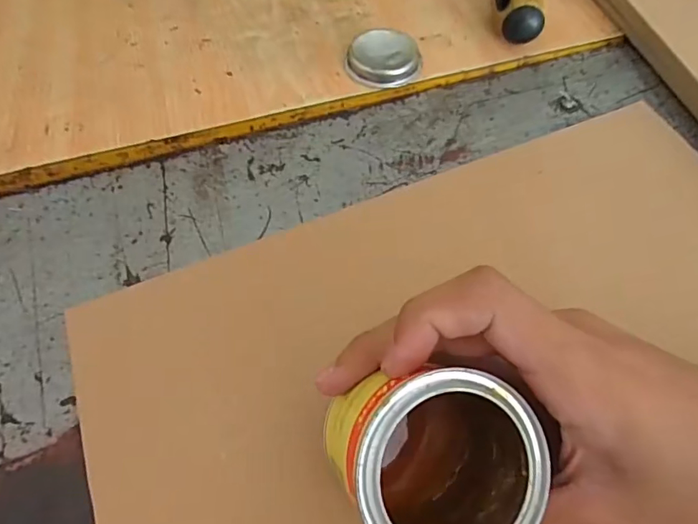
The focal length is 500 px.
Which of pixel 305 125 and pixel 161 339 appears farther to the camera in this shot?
pixel 305 125

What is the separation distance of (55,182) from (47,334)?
0.315 ft

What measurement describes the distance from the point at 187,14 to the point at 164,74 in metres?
0.064

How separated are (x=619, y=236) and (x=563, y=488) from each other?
0.147 m

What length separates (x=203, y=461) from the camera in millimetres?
203

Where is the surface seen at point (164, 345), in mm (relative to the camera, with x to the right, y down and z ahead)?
(-83, 38, 226)

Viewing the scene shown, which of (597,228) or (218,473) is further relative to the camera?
(597,228)

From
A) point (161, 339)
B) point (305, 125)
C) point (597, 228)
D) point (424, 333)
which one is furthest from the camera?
point (305, 125)

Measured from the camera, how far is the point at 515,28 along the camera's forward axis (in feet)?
1.013

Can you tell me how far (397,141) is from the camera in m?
0.292

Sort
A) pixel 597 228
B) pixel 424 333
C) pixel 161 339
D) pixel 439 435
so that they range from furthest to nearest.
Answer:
pixel 597 228 > pixel 161 339 > pixel 439 435 > pixel 424 333

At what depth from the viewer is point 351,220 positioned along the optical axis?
0.264 m

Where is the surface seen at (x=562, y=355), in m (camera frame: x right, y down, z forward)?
(0.061, 0.027, 0.140)

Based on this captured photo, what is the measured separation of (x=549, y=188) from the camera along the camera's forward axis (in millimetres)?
269

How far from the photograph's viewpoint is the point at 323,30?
1.108 ft

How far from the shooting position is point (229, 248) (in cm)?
25.7

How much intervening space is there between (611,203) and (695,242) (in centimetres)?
4.4

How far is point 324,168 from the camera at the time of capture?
0.282 m

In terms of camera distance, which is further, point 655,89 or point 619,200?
point 655,89

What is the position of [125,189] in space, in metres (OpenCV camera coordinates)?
(-0.125, -0.040, 0.278)

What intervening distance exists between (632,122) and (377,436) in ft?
0.843

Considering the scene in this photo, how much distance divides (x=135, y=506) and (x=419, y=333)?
137 millimetres

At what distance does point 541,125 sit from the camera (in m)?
0.295
